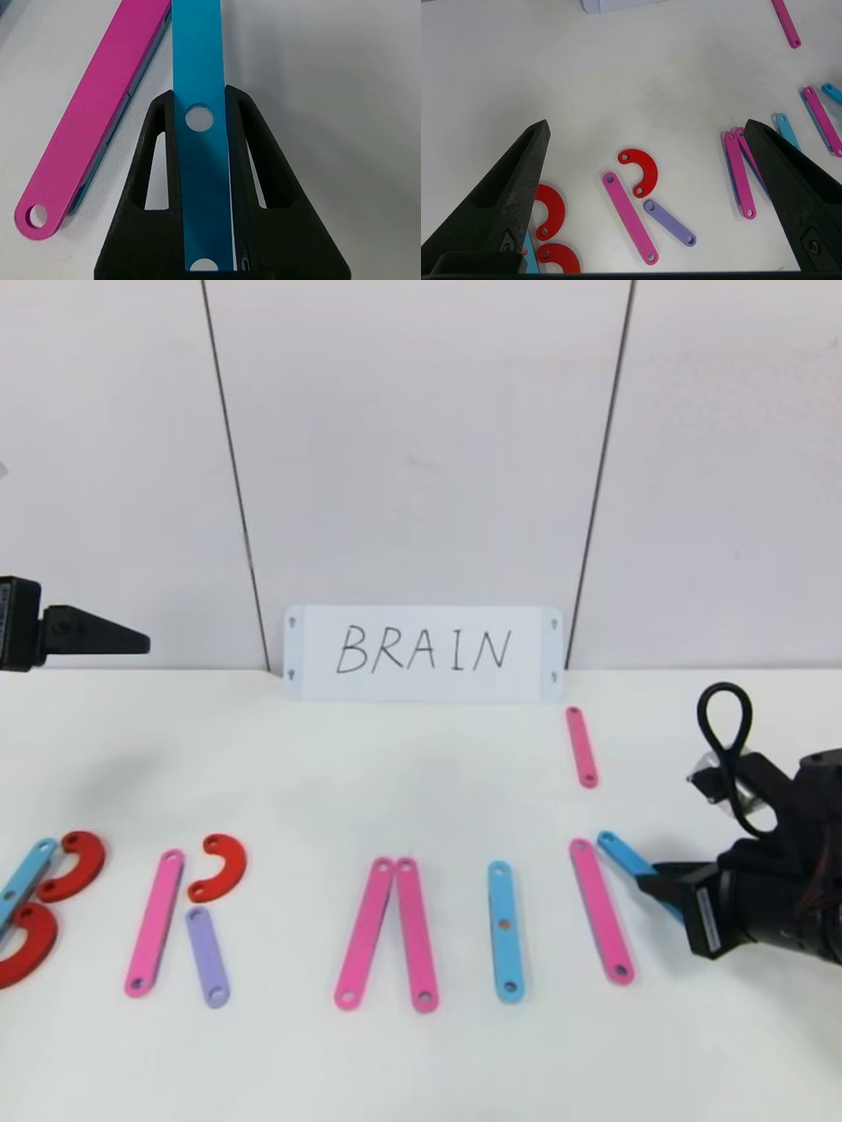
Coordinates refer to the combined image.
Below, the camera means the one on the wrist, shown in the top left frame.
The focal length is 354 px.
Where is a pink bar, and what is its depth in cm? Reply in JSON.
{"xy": [93, 100], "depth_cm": 14.5}
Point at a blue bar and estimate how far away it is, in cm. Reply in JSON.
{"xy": [196, 37], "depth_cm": 12.9}
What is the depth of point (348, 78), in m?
0.145
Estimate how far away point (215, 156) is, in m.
0.117
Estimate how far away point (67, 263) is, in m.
0.148
